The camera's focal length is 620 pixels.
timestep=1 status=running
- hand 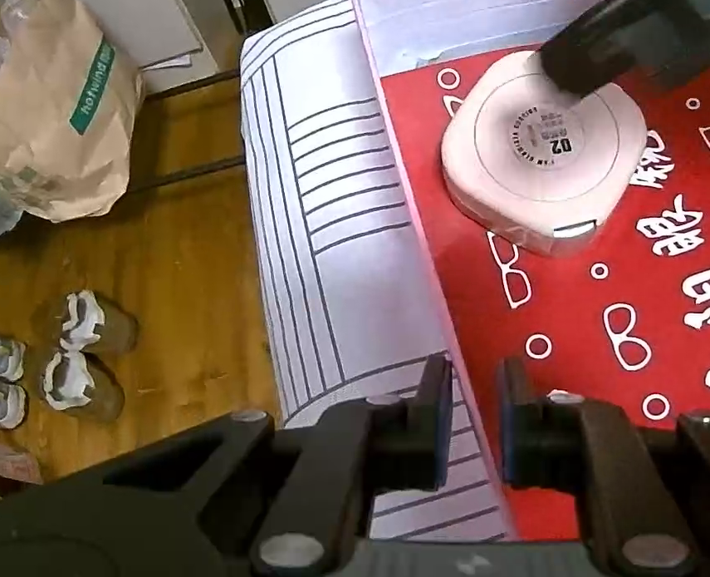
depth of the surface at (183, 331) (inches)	41.7
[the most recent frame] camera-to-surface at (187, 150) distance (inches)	47.6
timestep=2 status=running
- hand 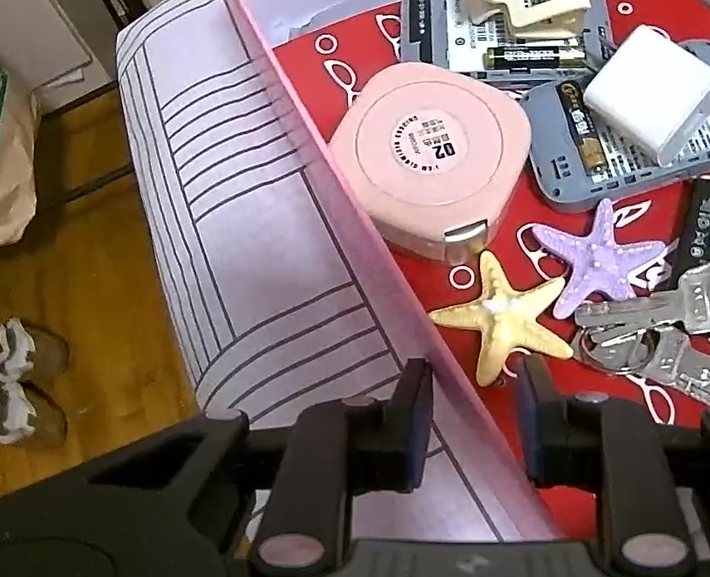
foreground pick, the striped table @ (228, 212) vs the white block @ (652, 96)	white block
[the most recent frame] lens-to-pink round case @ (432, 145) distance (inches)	9.2
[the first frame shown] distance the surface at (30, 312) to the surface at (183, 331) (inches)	15.2
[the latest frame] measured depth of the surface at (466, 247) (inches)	9.0
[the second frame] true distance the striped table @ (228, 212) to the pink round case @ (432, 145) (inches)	4.0
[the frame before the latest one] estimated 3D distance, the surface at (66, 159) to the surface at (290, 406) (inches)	30.8
